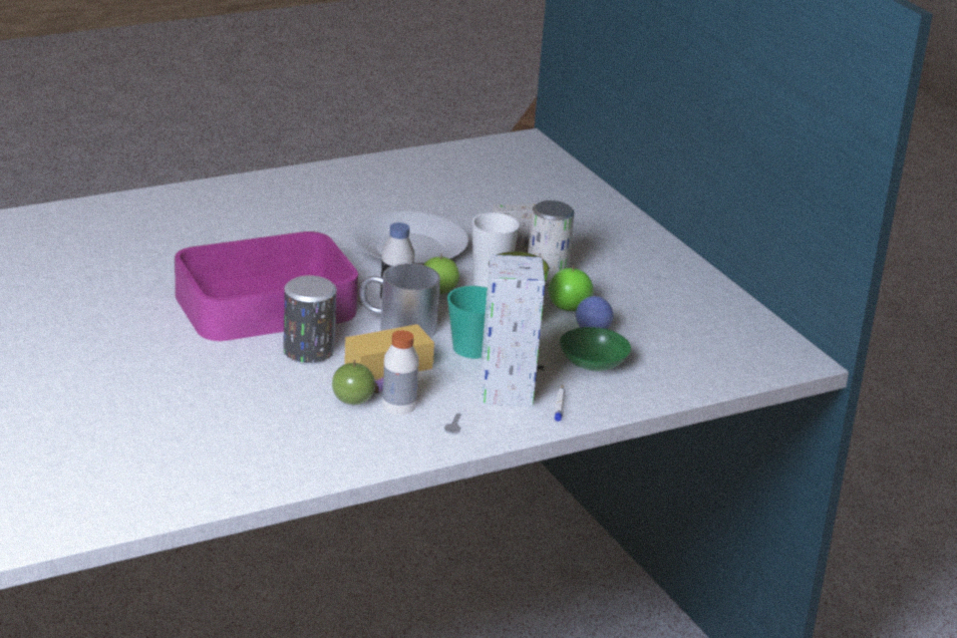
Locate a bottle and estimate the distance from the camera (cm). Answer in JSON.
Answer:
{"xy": [400, 375], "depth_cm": 265.3}

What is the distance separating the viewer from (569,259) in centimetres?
313.3

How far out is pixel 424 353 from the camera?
277.9 cm

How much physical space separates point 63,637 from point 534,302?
112.9cm

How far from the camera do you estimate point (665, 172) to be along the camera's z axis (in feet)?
10.596

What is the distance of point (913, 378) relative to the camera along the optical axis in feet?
13.822

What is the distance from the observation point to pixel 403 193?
3305 mm

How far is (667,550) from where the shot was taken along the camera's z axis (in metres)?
3.442

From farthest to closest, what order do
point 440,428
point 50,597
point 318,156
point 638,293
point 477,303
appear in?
point 318,156, point 50,597, point 638,293, point 477,303, point 440,428

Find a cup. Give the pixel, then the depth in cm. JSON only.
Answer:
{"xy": [468, 320], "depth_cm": 279.2}

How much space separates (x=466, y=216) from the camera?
324.4cm

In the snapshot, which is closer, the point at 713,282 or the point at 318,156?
the point at 713,282

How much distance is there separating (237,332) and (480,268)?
402mm

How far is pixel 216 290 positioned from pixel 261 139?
7.130 feet

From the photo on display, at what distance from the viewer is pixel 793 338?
116.31 inches

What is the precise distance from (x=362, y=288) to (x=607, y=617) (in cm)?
86.9

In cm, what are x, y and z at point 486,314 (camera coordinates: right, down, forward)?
(1.2, -0.6, 269.2)

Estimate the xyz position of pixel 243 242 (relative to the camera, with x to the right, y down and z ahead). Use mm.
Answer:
(-359, -117, 2961)

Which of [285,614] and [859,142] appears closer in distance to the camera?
[859,142]
